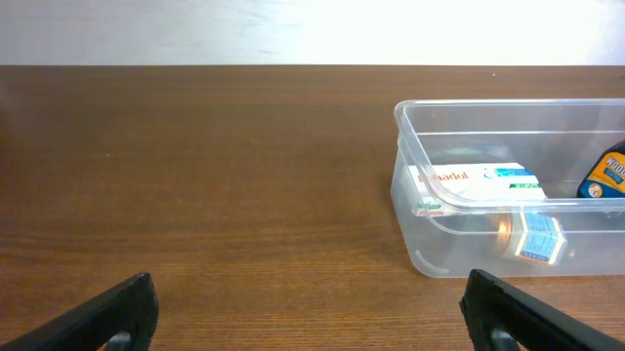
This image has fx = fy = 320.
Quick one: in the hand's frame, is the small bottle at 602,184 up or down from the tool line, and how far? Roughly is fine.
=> down: 63 mm
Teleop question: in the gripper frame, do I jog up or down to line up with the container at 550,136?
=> down
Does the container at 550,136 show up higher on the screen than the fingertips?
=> yes
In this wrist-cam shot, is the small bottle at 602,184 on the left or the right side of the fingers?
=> right
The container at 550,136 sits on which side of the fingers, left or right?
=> right
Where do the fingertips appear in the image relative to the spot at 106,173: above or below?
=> below
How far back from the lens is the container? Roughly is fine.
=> 311 mm
